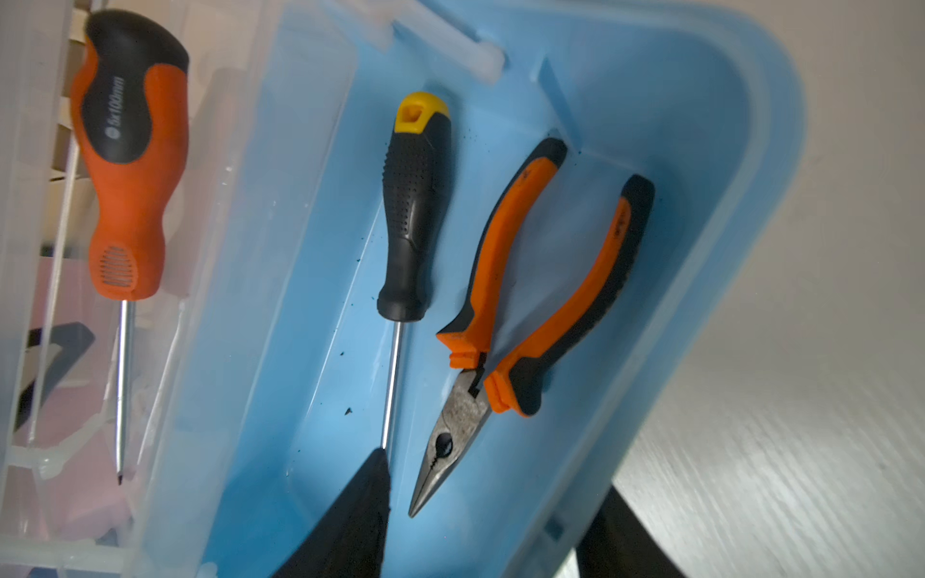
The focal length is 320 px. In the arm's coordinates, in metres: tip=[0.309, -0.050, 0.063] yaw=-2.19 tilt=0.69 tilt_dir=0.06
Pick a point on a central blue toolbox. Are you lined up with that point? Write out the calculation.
Central blue toolbox: pixel (502, 516)
Where the gripper would land, going straight down: (520, 416)
Gap right in the image: about -0.009 m
Gap up in the image: about -0.044 m
Image right, in the arm's axes = (cos(yaw), sin(yaw)) = (cos(-2.19), sin(-2.19)) = (-0.580, -0.814)
Image up, in the arm's axes = (-sin(yaw), cos(yaw)) = (0.814, -0.580)
Move = gap right * image right + gap up * image up = -0.009 * (-0.580, -0.814) + (-0.044) * (0.814, -0.580) = (-0.031, 0.033) m
New position = tip + move = (0.309, -0.050) + (-0.031, 0.033) = (0.278, -0.017) m
Length of the move = sqrt((-0.031)^2 + 0.033^2) = 0.045 m
Lined up (within 0.02 m)? 0.045 >= 0.02, so no
